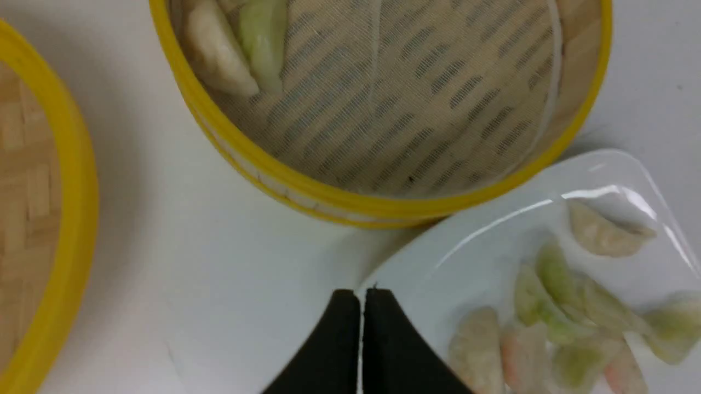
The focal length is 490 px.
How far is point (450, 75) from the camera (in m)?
0.316
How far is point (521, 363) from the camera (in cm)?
29.3
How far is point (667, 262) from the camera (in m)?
0.334
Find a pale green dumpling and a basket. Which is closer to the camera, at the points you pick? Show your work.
Pale green dumpling: at (254, 29), depth ≈ 29.2 cm
Basket: at (47, 163), depth ≈ 23.1 cm
Comparison: 23.1 < 29.2
Closer to the camera: basket
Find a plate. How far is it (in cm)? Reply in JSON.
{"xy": [449, 275], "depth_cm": 30.6}
